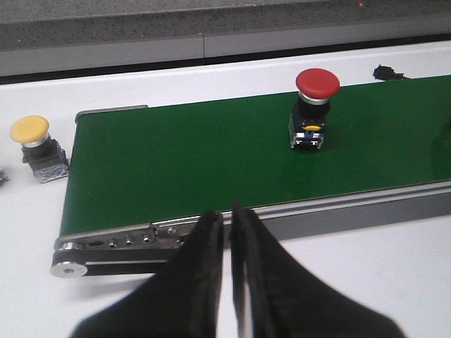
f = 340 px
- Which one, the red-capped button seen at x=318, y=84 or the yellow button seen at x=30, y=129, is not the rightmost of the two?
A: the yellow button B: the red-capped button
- A: the yellow button
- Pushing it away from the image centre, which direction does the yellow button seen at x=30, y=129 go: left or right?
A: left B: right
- A: left
